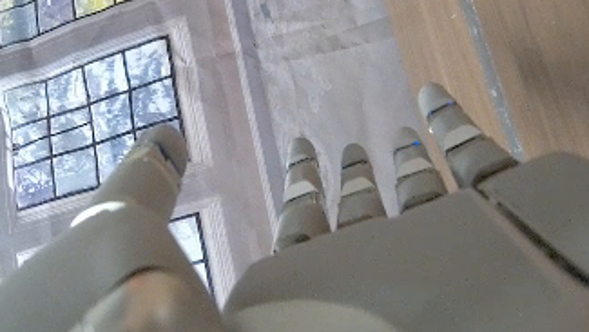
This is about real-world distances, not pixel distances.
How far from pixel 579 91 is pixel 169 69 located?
0.49m

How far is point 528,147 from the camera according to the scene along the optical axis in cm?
22.2

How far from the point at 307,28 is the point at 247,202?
0.22 meters

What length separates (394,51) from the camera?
19.63 inches

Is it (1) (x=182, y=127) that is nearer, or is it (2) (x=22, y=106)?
(1) (x=182, y=127)

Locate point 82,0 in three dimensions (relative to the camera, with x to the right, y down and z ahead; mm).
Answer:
(-311, -224, 575)

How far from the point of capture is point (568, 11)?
15.0 cm

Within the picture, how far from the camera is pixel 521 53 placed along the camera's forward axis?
19.5cm

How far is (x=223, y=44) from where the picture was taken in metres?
0.53

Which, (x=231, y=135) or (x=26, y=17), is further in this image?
(x=26, y=17)

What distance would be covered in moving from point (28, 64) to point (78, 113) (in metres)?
0.12

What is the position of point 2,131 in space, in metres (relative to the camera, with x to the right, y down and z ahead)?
(-0.430, -0.049, 0.595)

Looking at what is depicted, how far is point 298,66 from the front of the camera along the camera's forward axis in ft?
1.70

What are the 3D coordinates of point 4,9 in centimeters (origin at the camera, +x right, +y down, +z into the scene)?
(-44.6, -22.2, 60.4)

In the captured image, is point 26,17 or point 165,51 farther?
point 26,17

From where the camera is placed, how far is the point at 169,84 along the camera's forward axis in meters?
0.54

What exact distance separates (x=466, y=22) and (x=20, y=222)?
0.62 m

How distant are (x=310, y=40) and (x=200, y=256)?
292mm

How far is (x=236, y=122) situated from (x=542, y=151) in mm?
381

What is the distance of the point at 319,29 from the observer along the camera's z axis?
1.691 ft

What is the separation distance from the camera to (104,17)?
566 millimetres
